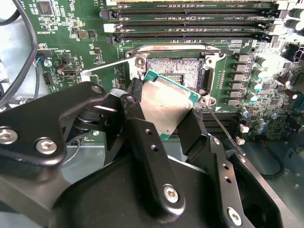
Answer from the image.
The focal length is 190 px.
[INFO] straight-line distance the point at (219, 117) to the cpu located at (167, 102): 12cm.
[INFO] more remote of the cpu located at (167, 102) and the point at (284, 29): The point at (284, 29).
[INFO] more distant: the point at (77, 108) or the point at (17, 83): The point at (17, 83).
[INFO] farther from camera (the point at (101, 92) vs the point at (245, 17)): The point at (245, 17).
